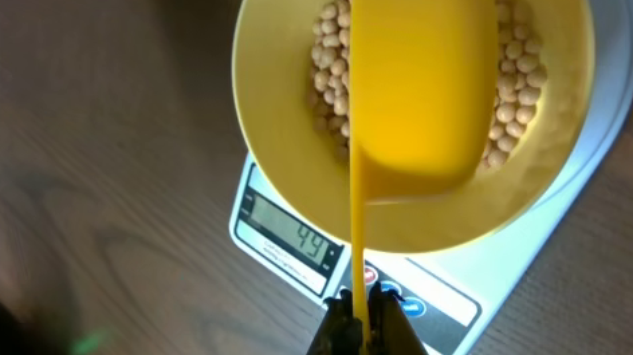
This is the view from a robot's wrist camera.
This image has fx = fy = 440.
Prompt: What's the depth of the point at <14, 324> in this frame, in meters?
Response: 0.457 meters.

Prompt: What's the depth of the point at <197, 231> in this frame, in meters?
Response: 0.308 meters.

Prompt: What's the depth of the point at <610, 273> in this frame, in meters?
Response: 0.185 meters.

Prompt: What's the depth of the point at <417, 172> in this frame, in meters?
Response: 0.088 meters.

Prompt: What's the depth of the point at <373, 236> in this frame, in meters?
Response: 0.154 meters.

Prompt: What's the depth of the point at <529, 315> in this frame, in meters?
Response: 0.207 meters.

